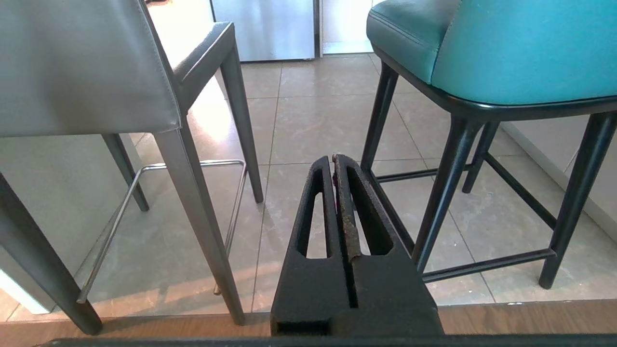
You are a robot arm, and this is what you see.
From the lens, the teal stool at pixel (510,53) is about 14.1 inches away.
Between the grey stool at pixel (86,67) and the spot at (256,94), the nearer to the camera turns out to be the grey stool at pixel (86,67).
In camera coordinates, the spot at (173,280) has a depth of 33.3 inches.
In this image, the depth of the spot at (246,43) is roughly 79.3 inches.
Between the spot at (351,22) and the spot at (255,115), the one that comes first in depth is the spot at (255,115).
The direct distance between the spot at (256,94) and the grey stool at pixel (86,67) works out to 55.5 inches.
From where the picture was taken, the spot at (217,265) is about 23.5 inches away.
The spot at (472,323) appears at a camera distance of 28.9 inches.
